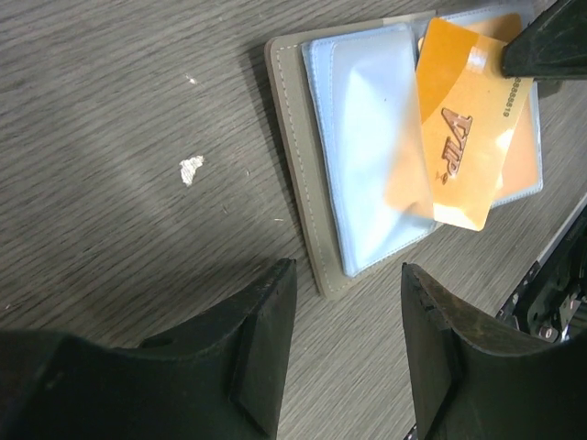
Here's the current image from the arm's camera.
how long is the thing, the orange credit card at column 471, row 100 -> 80 mm
